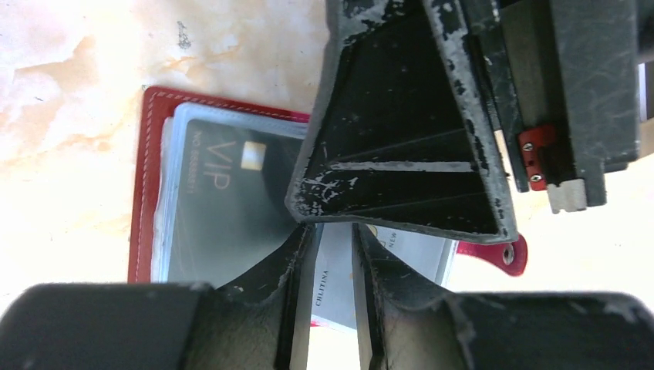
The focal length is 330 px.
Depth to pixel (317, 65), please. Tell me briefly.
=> Roughly 15.1 cm.
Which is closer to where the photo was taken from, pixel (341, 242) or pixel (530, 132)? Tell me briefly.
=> Pixel (530, 132).
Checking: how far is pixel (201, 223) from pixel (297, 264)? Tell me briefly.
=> About 5.5 cm.
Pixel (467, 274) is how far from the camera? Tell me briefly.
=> Roughly 19.9 cm.
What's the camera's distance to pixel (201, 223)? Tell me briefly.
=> It's about 13.6 cm away.
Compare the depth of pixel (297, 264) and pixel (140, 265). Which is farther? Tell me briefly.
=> Pixel (140, 265), it's more distant.
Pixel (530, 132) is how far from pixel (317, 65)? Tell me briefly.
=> The distance is about 10.2 cm.
